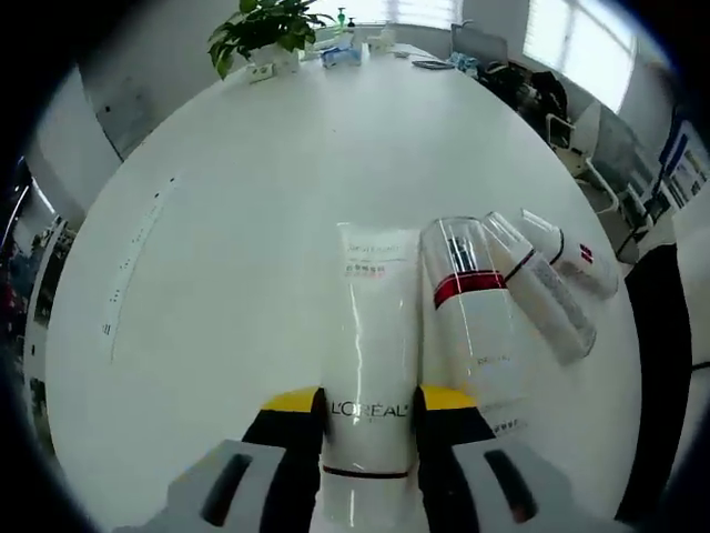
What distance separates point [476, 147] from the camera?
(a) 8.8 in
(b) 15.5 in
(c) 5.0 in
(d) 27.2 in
a
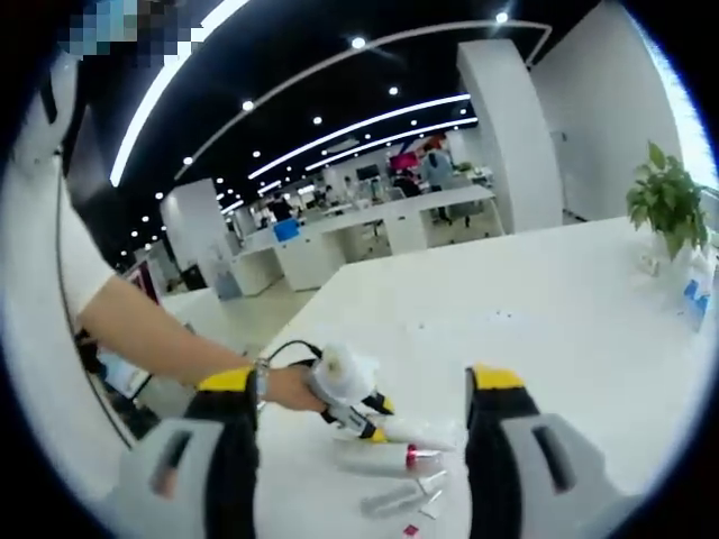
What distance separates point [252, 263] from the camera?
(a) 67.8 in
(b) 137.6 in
b
